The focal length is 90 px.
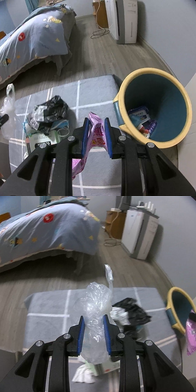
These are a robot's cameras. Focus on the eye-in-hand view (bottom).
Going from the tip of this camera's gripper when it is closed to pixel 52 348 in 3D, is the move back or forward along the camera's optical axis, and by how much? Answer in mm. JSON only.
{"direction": "back", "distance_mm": 70}

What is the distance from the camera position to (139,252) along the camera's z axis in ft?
3.025

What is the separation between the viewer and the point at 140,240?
78.9cm

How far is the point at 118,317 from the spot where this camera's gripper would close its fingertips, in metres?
0.094

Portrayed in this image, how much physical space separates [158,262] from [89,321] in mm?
1080

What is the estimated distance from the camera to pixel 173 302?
0.398 metres

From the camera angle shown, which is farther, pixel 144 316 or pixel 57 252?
pixel 57 252

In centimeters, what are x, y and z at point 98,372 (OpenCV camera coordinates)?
(0.2, 17.0, 14.6)

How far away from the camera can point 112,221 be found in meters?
1.112

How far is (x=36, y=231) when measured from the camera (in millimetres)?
417

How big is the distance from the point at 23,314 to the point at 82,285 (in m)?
0.465

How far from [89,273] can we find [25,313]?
0.564 meters

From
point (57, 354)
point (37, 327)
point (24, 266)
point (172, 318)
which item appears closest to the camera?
point (57, 354)

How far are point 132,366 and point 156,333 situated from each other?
0.276 metres

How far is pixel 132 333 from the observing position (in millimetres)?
195

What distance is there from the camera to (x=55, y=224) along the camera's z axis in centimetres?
42.3

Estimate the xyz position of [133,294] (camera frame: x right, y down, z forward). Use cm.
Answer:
(13.1, 0.2, 32.9)

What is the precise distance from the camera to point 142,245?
2.750ft

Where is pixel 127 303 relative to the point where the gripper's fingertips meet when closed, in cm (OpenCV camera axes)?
(8.9, -0.9, 12.8)

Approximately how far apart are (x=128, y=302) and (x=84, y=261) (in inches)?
23.41

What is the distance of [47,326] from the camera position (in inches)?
9.03

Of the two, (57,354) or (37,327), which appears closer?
(57,354)

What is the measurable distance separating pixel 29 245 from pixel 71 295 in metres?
0.567

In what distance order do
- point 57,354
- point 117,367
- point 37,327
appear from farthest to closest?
1. point 37,327
2. point 117,367
3. point 57,354

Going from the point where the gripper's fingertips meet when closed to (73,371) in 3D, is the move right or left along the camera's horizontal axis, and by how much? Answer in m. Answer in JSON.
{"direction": "left", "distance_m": 0.054}

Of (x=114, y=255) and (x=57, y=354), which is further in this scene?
(x=114, y=255)

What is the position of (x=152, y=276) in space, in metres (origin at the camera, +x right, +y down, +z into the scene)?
(0.546, -0.176, 0.806)
